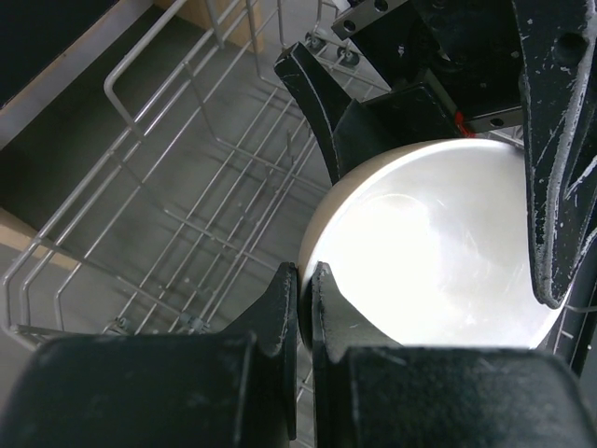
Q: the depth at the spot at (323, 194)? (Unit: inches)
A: Approximately 18.2 inches.
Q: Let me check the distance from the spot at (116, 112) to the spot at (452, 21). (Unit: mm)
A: Roughly 484 millimeters.
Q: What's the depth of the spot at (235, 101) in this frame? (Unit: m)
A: Depth: 0.508 meters.
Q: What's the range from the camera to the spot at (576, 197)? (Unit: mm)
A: That's 118 millimeters.
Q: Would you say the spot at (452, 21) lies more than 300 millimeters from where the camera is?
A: Nope.
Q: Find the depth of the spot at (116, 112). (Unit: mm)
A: I'd estimate 497 millimeters.
